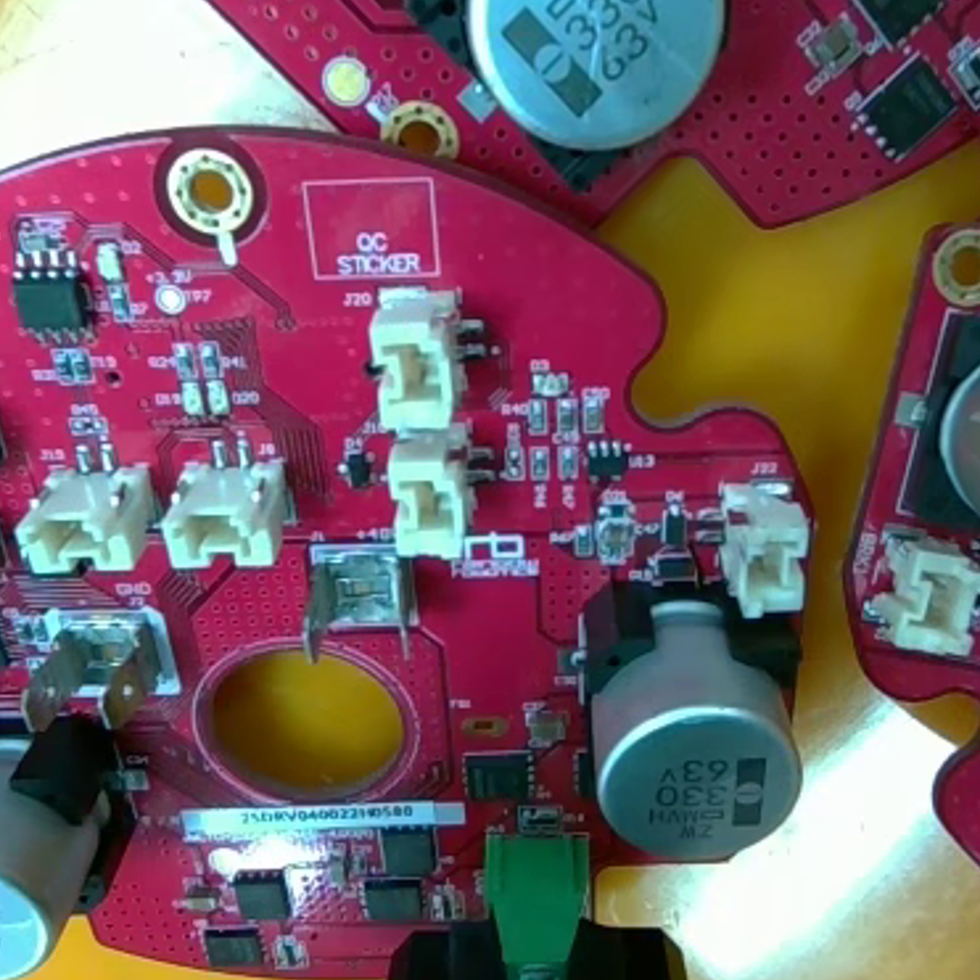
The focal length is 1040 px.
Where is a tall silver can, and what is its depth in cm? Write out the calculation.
Pixel: (698, 762)
Edge pixels: (654, 604), (719, 863)
Span in pixels = sqrt((719 - 654)**2 + (863 - 604)**2) = 267 px
Actual span ~ 2.1 cm
Distance from the camera = focal length * actual span / span in pixels = 1040 * 2.1 / 267 = 8.2 cm
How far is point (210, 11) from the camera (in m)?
0.085
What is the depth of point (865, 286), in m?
0.091
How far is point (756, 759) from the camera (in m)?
0.078
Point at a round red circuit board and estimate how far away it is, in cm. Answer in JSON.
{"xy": [331, 521], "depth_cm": 8.7}
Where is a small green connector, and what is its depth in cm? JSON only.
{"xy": [534, 880], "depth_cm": 9.5}
